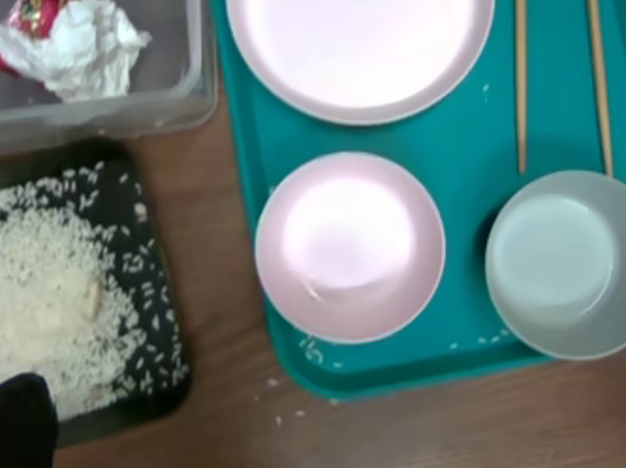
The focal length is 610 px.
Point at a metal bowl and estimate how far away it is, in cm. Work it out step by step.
Location: (576, 262)
Edge pixels: (578, 171), (578, 359)
Apparent span = 359 − 171 = 188 px
Actual span ≈ 12.5 cm
Distance from the camera = focal length × actual span / apparent span = 610 × 12.5 / 188 = 40.6 cm
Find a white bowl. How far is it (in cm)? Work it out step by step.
Location: (348, 245)
Edge pixels: (254, 248), (444, 248)
Apparent span = 444 − 254 = 190 px
Actual span ≈ 12.7 cm
Distance from the camera = focal length × actual span / apparent span = 610 × 12.7 / 190 = 40.8 cm
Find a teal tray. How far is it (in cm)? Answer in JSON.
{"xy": [470, 183], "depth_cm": 43.8}
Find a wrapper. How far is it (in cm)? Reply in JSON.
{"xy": [46, 0], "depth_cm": 38.7}
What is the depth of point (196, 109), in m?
0.408
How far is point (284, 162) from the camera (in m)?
0.436
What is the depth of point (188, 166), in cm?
43.6
